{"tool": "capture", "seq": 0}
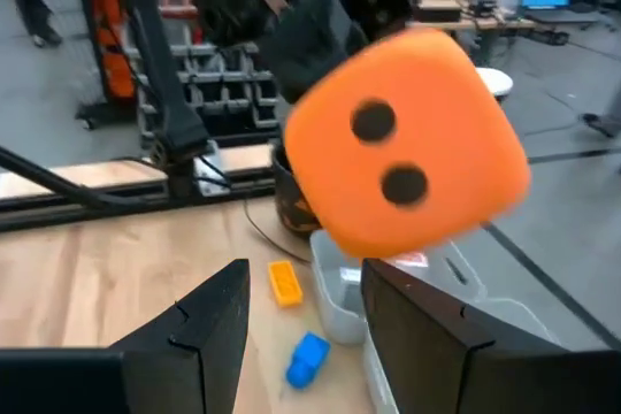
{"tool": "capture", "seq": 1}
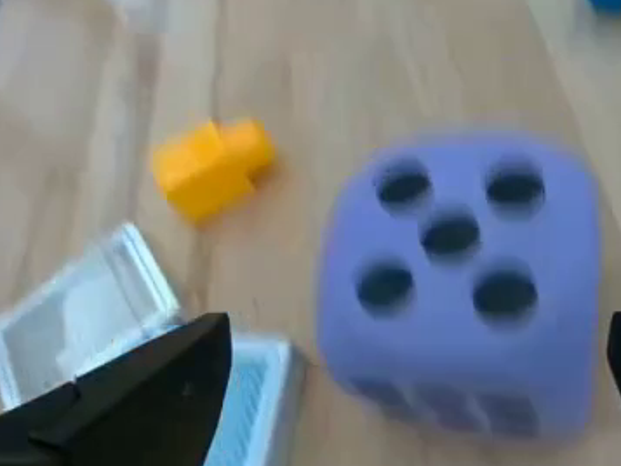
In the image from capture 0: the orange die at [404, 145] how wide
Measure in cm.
7.9 cm.
